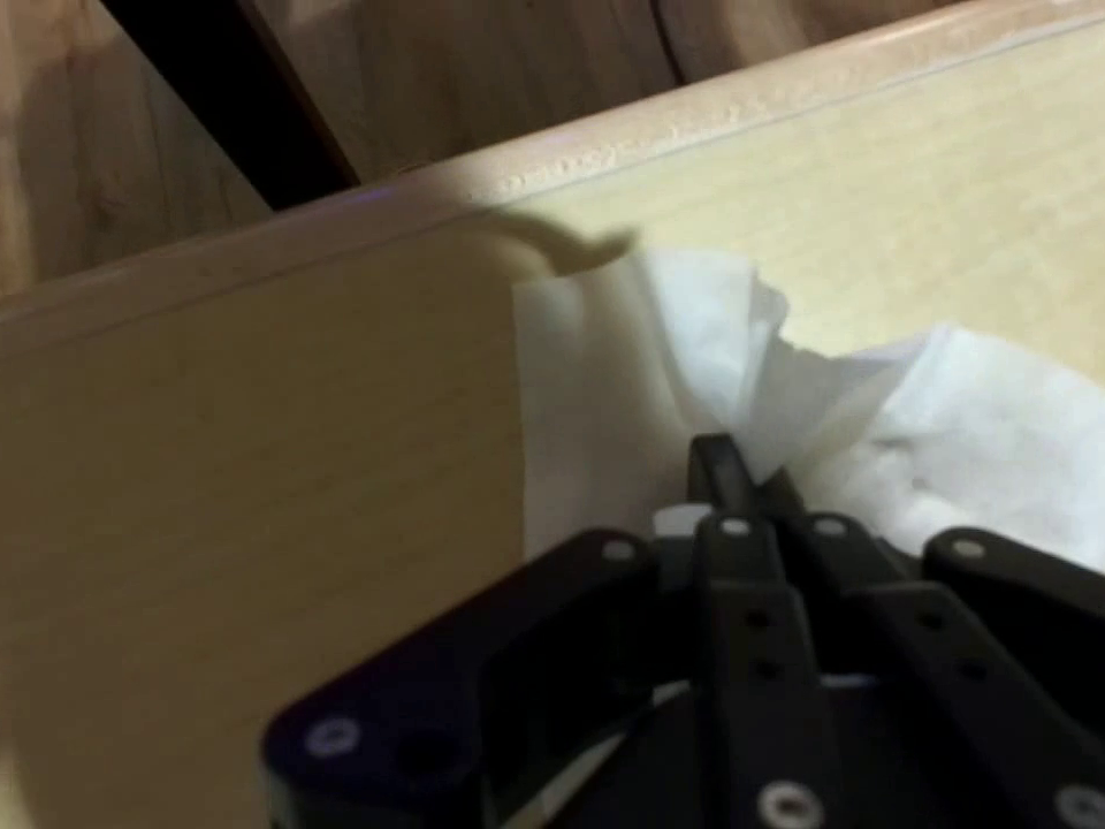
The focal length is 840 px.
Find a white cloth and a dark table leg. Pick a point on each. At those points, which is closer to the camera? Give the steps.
White cloth: pixel (932, 433), depth ≈ 15.9 cm
Dark table leg: pixel (206, 42), depth ≈ 60.8 cm
Depths: 15.9 < 60.8
Answer: white cloth
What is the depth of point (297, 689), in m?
0.172
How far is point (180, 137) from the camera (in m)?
1.159
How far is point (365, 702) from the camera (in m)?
0.091
